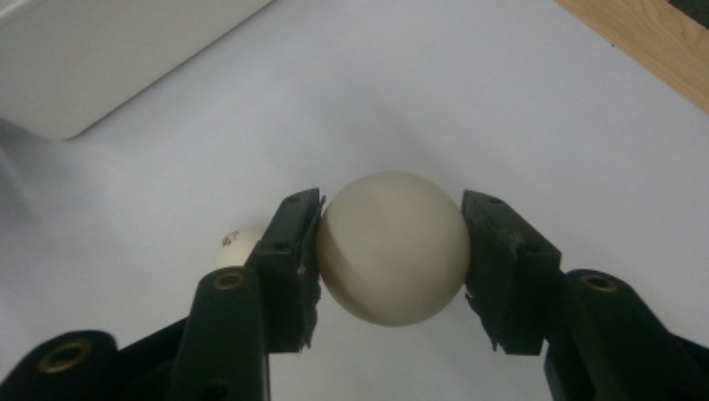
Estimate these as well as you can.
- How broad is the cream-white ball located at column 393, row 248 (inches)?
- 1.5 inches
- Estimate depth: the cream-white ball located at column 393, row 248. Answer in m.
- 0.086 meters
